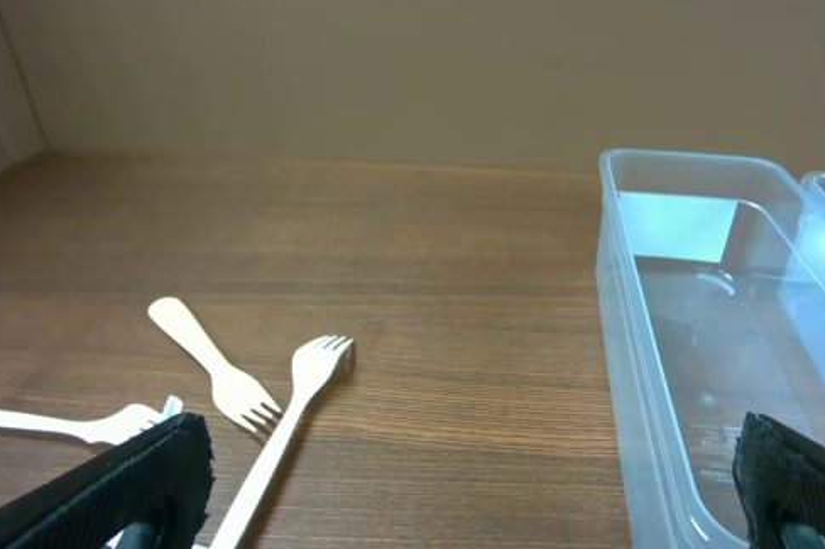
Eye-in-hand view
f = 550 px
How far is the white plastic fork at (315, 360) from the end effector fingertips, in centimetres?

25.8

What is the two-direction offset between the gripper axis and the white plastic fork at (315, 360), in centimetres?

9.8 left, 13.6 down

